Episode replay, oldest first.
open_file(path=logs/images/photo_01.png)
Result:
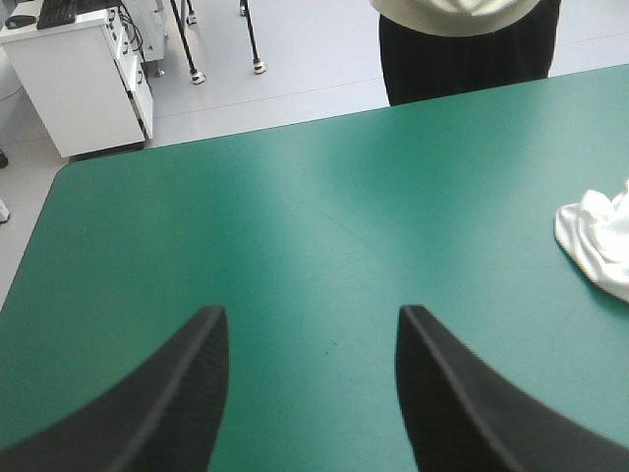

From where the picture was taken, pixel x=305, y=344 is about 48 centimetres away.
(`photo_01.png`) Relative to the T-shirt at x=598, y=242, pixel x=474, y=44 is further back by 46 centimetres.
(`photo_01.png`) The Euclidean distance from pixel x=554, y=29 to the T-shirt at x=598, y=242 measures 68 centimetres.
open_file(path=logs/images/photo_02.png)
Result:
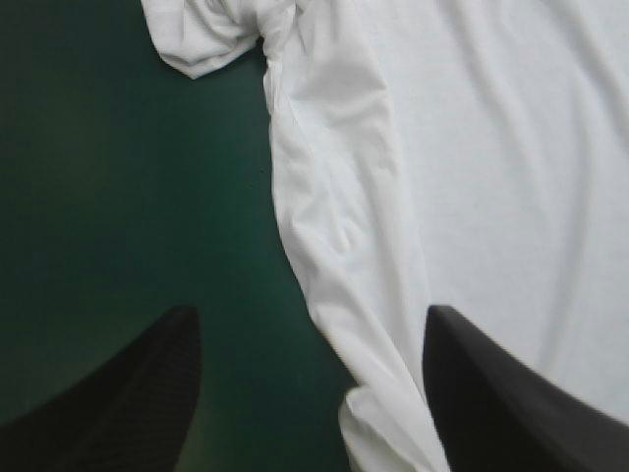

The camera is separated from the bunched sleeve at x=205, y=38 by 39 centimetres.
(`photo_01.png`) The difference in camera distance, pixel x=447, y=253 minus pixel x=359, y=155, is -16 centimetres.
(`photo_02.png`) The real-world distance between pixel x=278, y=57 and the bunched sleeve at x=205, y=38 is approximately 6 centimetres.
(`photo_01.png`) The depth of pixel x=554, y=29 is 102 centimetres.
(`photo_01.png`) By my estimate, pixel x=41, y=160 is 241 centimetres from the camera.
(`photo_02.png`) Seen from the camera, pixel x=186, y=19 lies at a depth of 39 centimetres.
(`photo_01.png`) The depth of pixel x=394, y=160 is 68 centimetres.
